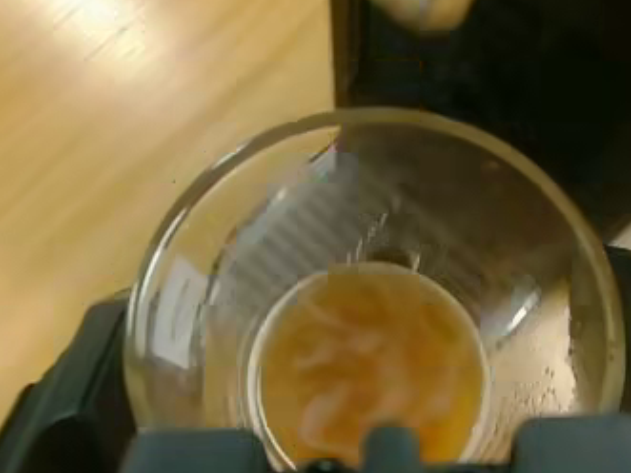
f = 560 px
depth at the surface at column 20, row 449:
0.077 meters.
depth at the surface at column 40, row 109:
0.230 meters.
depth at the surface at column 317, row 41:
0.241 meters.
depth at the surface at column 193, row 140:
0.223 meters.
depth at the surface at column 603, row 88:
0.095 meters.
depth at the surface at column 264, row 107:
0.228 meters.
